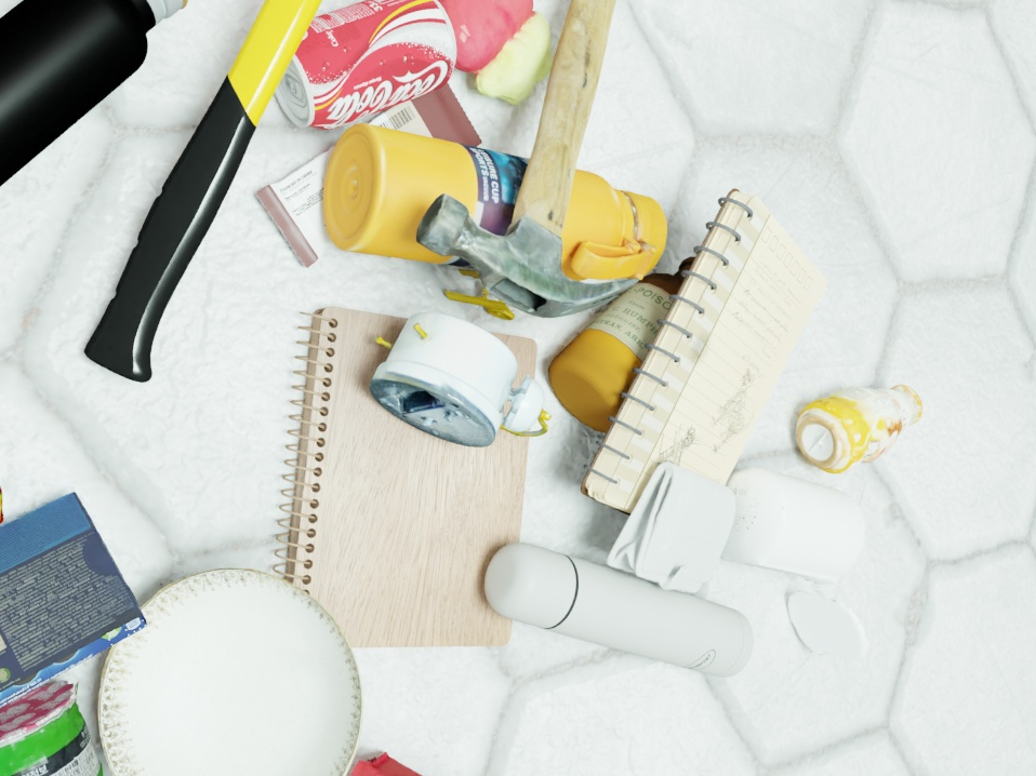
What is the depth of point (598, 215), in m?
0.604
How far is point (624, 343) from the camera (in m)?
0.676
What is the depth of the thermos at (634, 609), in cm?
69.3
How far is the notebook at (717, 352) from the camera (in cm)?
69.6
